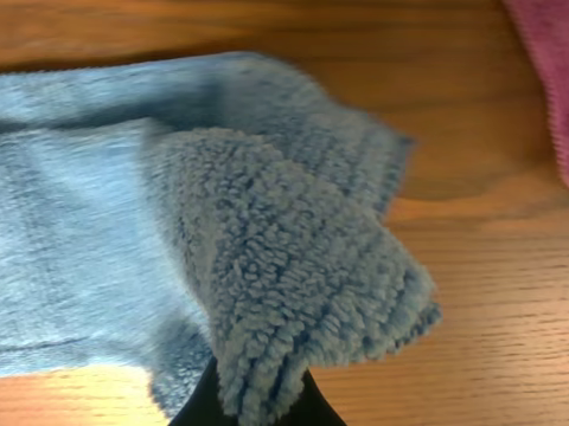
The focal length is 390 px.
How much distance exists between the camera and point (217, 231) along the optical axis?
0.099 m

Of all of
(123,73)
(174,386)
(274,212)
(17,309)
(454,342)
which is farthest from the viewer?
(454,342)

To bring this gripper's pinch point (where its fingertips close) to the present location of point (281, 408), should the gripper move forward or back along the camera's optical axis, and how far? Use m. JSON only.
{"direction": "back", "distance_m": 0.037}

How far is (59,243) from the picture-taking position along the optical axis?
5.52 inches

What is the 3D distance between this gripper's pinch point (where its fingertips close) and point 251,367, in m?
0.025

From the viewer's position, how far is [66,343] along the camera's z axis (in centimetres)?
15.4

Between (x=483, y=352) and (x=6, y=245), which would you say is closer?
(x=6, y=245)

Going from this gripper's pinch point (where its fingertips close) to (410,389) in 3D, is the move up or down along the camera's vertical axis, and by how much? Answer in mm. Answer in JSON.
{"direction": "down", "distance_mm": 53}

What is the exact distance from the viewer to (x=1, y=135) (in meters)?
0.126

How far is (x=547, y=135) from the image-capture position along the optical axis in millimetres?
159

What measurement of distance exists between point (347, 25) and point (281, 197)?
0.071m

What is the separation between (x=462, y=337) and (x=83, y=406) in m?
0.179

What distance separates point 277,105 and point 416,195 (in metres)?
0.067

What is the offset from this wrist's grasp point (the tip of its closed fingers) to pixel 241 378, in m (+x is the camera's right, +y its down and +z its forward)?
(0.001, -0.006, -0.028)

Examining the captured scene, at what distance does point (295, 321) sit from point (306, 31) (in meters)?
0.097

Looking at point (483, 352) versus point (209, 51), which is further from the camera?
point (483, 352)

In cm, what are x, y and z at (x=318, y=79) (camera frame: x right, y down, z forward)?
(1.2, -4.7, 13.7)

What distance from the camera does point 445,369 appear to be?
0.193m

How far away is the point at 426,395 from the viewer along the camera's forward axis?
0.647ft

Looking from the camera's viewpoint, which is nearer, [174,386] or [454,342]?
[174,386]

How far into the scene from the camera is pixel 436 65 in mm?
142

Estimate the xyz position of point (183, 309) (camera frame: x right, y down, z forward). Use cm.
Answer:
(-4.1, 3.9, 15.4)

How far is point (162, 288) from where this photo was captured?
5.90 inches

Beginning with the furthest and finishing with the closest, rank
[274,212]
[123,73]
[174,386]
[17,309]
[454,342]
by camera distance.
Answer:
[454,342], [174,386], [17,309], [123,73], [274,212]

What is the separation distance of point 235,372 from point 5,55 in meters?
0.125

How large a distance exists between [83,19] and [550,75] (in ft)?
0.530

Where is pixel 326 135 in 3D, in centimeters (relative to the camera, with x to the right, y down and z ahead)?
(1.5, -2.8, 14.2)
